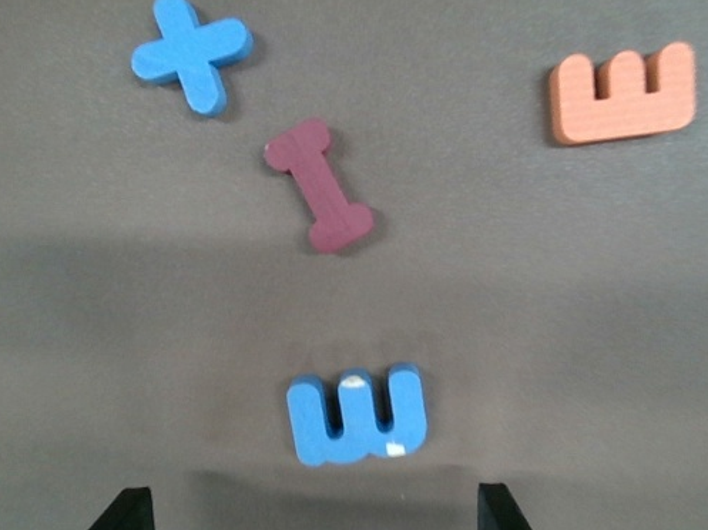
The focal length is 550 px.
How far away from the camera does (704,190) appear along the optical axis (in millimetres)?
143

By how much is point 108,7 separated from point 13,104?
0.122ft

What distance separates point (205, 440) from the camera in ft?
0.519

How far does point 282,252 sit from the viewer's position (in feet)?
0.496

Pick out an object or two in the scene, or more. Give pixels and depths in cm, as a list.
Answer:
- blue plus [191, 49]: 13.9 cm

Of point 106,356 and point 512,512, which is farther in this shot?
point 106,356

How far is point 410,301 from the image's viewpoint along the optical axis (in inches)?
5.93

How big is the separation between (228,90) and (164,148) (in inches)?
0.92

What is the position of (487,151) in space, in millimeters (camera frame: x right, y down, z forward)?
(35, -29, 145)

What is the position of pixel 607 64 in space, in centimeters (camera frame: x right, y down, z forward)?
(6.1, -4.8, 13.5)

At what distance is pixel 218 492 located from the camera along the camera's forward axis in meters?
0.160

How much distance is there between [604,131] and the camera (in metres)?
0.136

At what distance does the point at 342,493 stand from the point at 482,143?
0.347 ft

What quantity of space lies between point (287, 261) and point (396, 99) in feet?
0.169

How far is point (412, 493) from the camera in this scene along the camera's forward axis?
156 millimetres

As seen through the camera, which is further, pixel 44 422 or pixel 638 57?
pixel 44 422

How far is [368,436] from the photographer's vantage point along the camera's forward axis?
14.8 cm

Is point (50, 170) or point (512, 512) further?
point (50, 170)
